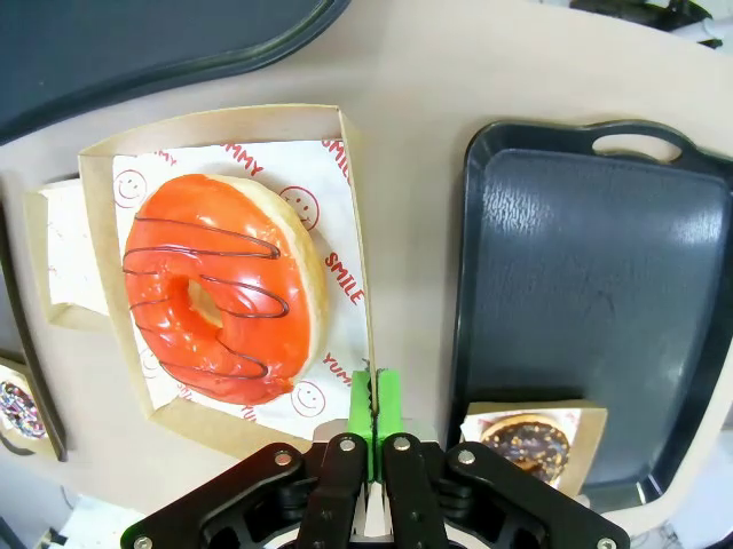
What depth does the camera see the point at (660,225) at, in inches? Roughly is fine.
Maybe 11 inches.
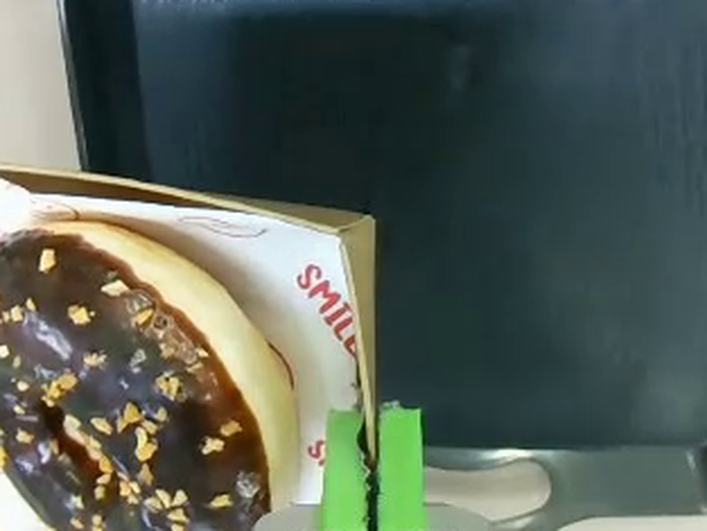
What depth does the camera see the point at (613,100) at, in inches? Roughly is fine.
Maybe 11 inches.
